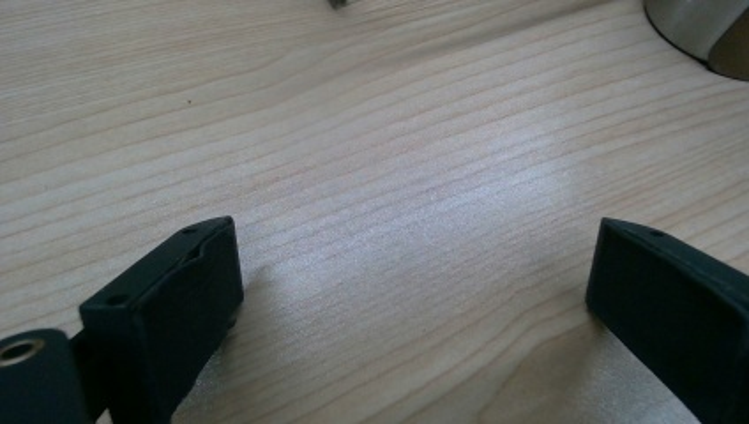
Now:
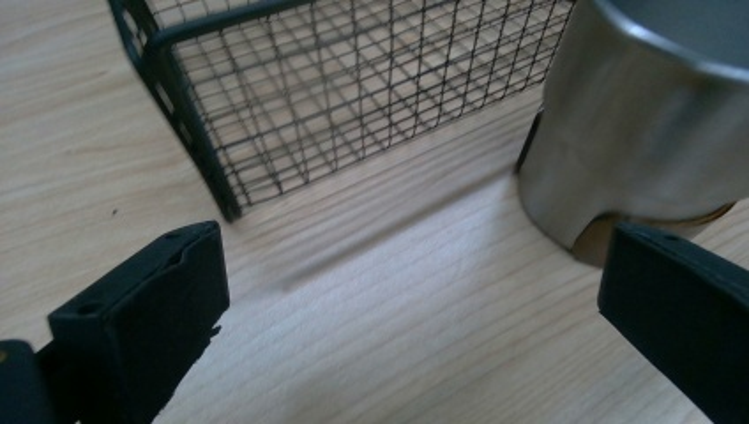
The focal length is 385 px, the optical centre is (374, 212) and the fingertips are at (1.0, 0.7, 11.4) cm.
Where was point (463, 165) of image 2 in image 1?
out of view
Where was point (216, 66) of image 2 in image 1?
out of view
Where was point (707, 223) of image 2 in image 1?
out of view
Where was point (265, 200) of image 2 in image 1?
out of view
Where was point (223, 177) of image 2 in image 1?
out of view
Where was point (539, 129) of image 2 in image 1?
out of view
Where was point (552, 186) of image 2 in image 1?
out of view
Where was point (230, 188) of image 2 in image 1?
out of view
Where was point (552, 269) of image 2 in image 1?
[680, 75]
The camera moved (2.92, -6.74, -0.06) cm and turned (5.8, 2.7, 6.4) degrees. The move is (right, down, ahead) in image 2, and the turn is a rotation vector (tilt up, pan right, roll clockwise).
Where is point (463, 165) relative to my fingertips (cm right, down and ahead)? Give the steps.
In image 1: out of view, so can't triangulate
Depth by eye ≈ 17.3 cm
Right of the camera = (x - centre x) × depth / focal length = (463 - 374) × 17.3 / 385 = 4.0 cm
Down from the camera = (y - centre y) × depth / focal length = (165 - 212) × 17.3 / 385 = -2.1 cm
From the fingertips = (right, down, depth) - fingertips = (4.0, -2.1, 17.3) - (1.0, 0.7, 11.4) = (3.0, -2.8, 5.9) cm
Would the fingertips close on that exact spot? no
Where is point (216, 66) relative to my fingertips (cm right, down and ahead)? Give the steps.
In image 1: out of view, so can't triangulate
Depth by eye ≈ 21.6 cm
Right of the camera ≈ -9.0 cm
Down from the camera ≈ -8.3 cm
From the fingertips = (right, down, depth) - fingertips = (-9.0, -8.3, 21.6) - (1.0, 0.7, 11.4) = (-10.0, -9.0, 10.2) cm
Would the fingertips close on that exact spot? no
